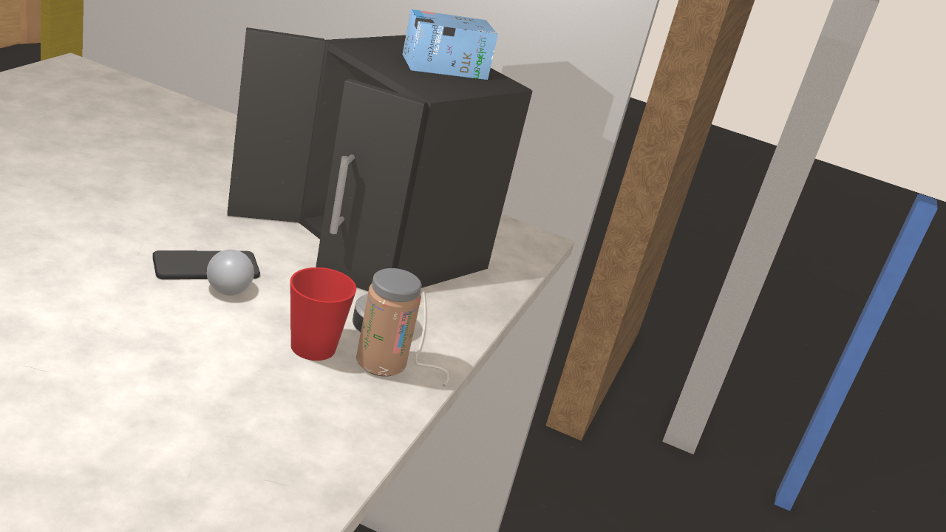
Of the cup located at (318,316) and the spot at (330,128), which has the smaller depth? the cup located at (318,316)
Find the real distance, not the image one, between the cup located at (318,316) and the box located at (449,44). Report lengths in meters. around 0.47m
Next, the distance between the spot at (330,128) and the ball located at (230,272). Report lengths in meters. around 0.33m
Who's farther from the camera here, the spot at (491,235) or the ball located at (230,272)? the spot at (491,235)
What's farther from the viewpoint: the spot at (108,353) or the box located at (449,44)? the box located at (449,44)
